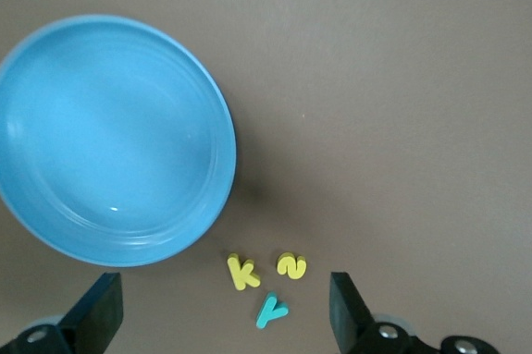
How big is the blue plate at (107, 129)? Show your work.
Real span ≈ 19.8 cm
Opposite edges: (15, 47), (202, 234)
Apparent span = √((202 - 15)² + (234 - 47)²) = 264 px
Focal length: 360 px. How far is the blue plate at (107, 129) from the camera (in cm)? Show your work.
Distance from the camera = focal length × real span / apparent span = 360 × 19.8 / 264 = 27.0 cm
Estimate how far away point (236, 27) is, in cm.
28.1
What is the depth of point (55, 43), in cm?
27.2
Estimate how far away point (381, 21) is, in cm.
27.7
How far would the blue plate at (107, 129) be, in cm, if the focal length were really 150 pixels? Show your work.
Distance from the camera = focal length × real span / apparent span = 150 × 19.8 / 264 = 11.2 cm
